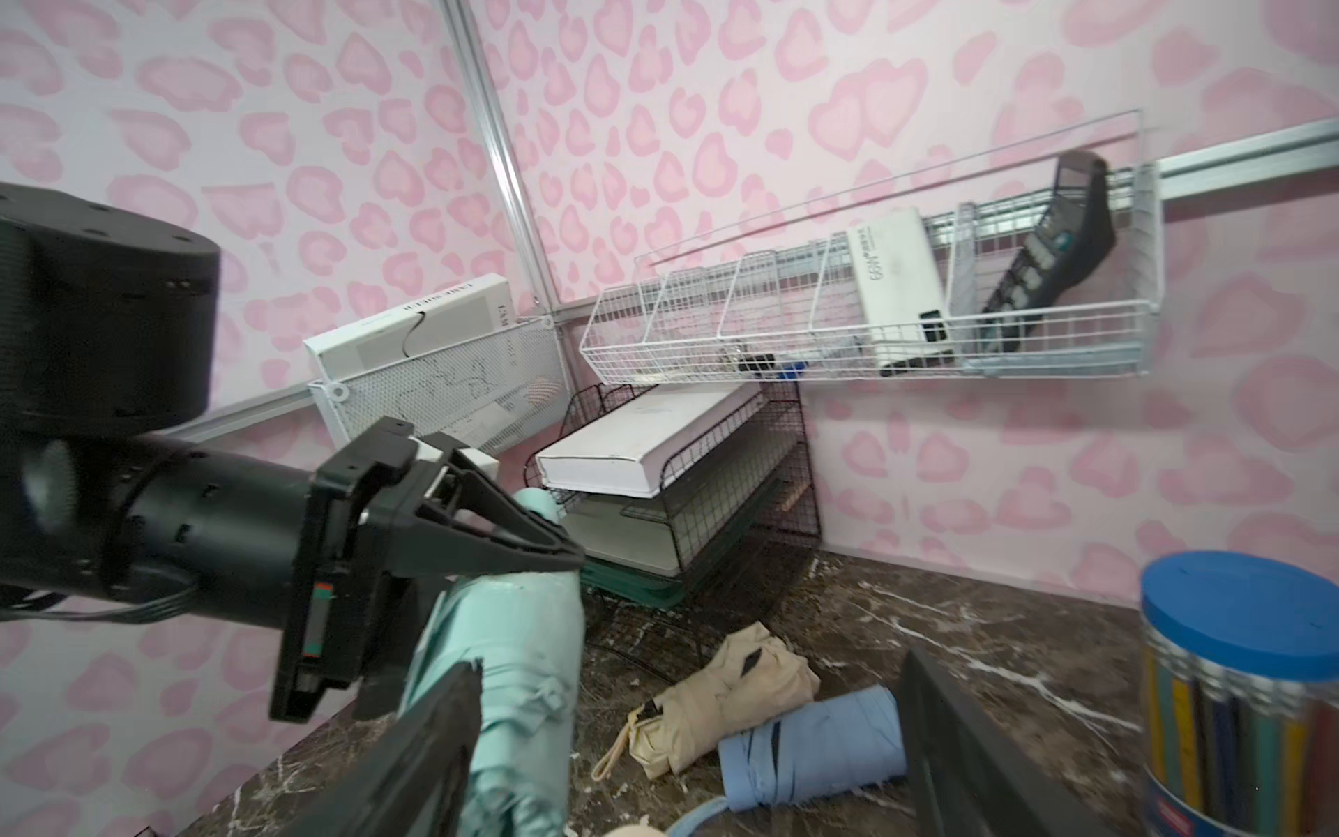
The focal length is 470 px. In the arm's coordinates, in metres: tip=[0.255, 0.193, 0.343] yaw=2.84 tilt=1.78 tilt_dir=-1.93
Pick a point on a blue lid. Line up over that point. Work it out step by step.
Blue lid: pixel (1215, 602)
Going straight down, the gripper lands: below the picture
Gap right in the picture ~ 0.230 m
Gap up in the picture ~ 0.117 m
Picture right, in the arm's axes = (cos(yaw), sin(yaw)) = (cos(2.84), sin(2.84)) = (-0.955, 0.297)
Picture up, in the arm's axes = (-sin(yaw), cos(yaw)) = (-0.297, -0.955)
Move = gap right * picture right + gap up * picture up = 0.230 * (-0.955, 0.297) + 0.117 * (-0.297, -0.955) = (-0.254, -0.043) m
New position = tip + move = (0.255, 0.193) + (-0.254, -0.043) = (0.001, 0.150) m
Distance to move = sqrt((-0.254)**2 + (-0.043)**2) = 0.258 m
Already lined up (within 0.02 m)? 0.258 >= 0.02, so no
